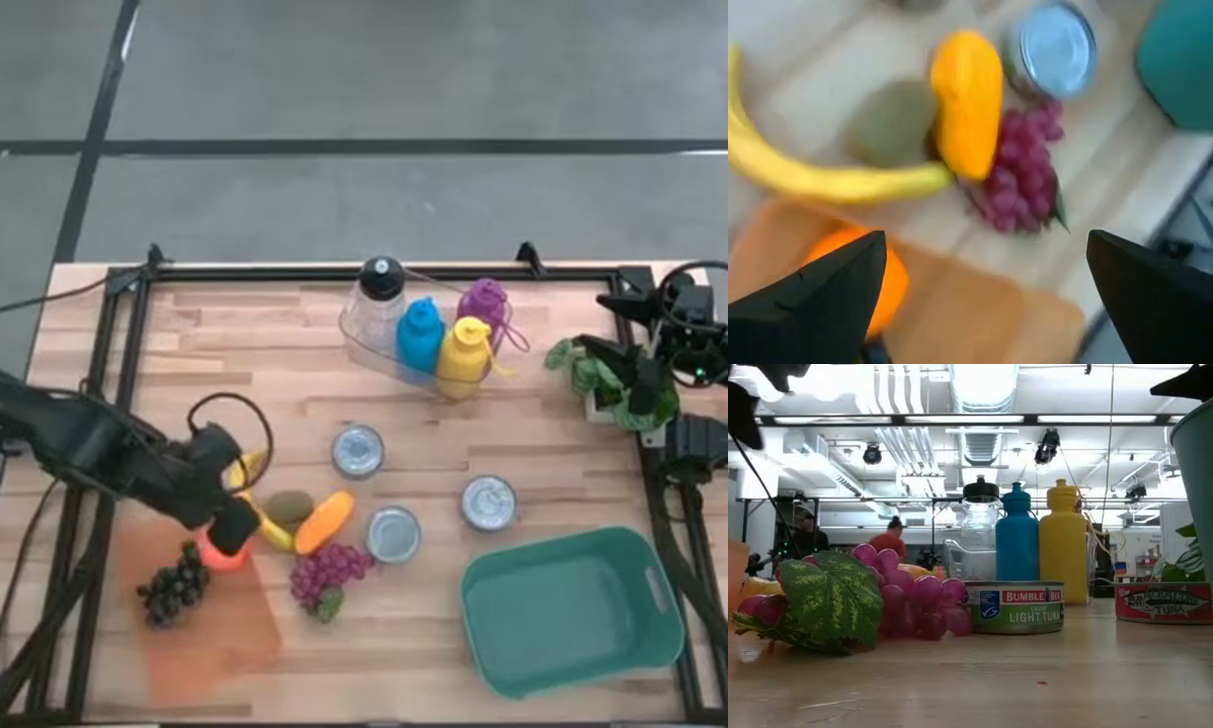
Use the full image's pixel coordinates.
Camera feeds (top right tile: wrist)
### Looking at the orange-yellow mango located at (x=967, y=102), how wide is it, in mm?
49 millimeters.

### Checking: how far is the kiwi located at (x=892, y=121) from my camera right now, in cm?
22.1 centimeters.

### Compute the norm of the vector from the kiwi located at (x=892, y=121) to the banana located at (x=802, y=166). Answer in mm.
64 millimeters.

